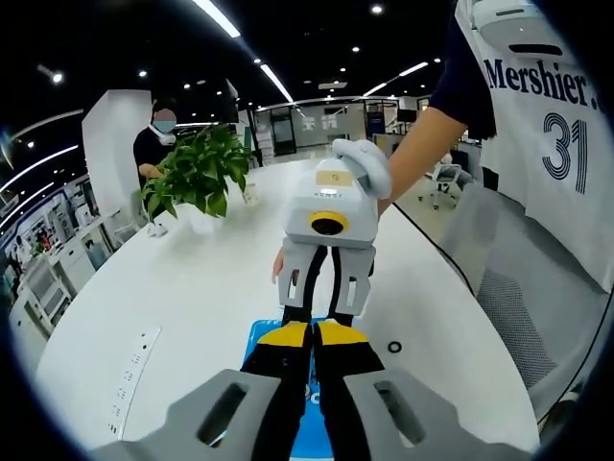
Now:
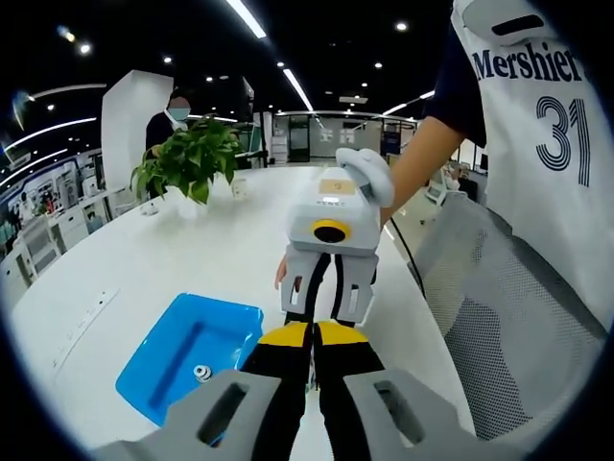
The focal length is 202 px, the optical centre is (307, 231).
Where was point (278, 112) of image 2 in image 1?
[258, 108]
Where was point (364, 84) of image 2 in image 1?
[342, 69]
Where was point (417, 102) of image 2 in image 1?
[397, 80]
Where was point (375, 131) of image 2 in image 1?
[357, 113]
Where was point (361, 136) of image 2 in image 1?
[343, 120]
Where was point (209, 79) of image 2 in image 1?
[187, 86]
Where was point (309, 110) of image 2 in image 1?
[289, 102]
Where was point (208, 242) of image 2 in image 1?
[240, 256]
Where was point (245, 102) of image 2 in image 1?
[230, 104]
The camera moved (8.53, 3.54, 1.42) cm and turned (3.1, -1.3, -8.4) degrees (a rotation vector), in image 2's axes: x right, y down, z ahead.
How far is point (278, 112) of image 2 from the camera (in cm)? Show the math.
Match in image 1: (258, 108)
Lens distortion: too large to triangulate
Estimated depth ~ 481.6 cm
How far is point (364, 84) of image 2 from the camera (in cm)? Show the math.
Match in image 1: (342, 69)
Lens distortion: too large to triangulate
Estimated depth ~ 372.4 cm
